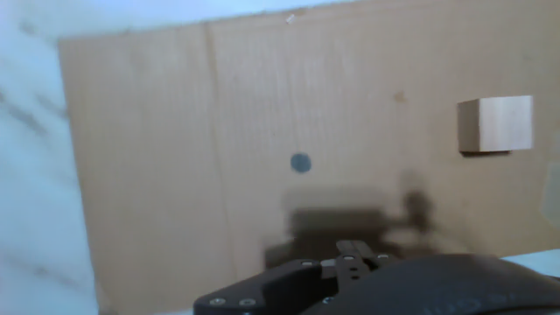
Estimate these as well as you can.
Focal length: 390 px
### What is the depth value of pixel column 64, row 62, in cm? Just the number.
40.4

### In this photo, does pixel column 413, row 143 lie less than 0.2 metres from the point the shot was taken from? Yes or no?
no

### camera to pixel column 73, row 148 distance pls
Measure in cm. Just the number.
40.9

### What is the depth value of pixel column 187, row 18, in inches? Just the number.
16.1

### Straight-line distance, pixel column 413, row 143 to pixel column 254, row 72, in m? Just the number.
0.184

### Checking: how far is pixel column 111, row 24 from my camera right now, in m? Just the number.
0.405

